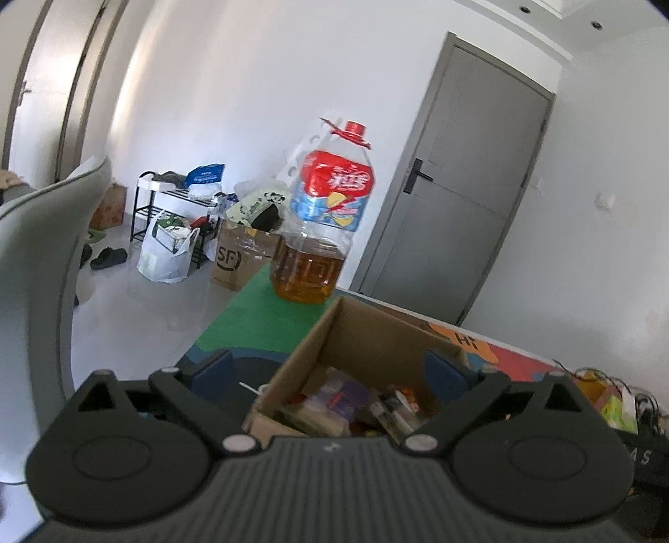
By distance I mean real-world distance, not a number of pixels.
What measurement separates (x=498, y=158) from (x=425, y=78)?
0.690 meters

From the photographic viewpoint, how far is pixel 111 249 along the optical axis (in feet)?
5.077

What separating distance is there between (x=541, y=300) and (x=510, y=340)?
0.977 ft

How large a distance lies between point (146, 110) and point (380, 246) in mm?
1966

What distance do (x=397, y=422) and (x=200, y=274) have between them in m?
1.848

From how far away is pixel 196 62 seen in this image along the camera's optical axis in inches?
62.81

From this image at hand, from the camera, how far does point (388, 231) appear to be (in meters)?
1.941

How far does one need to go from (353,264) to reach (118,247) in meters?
1.605

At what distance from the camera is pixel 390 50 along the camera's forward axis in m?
1.507

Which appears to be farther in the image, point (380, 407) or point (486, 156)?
point (486, 156)

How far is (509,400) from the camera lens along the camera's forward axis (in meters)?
0.080

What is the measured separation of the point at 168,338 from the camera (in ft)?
4.201

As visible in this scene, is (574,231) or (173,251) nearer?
(574,231)

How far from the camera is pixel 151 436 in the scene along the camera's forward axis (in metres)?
0.055

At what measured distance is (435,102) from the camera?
1611 mm

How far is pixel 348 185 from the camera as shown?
426mm

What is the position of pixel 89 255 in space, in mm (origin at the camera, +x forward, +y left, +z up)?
(1489, 1481, 137)

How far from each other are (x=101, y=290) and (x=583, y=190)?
255.2cm

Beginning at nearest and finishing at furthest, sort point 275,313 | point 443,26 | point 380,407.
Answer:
1. point 380,407
2. point 275,313
3. point 443,26

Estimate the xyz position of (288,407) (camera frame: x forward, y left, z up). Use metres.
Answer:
(0.221, 0.032, -0.098)

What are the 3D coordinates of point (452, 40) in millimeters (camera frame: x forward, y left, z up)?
(1427, -773, 1511)

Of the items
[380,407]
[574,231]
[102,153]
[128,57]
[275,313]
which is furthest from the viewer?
[102,153]
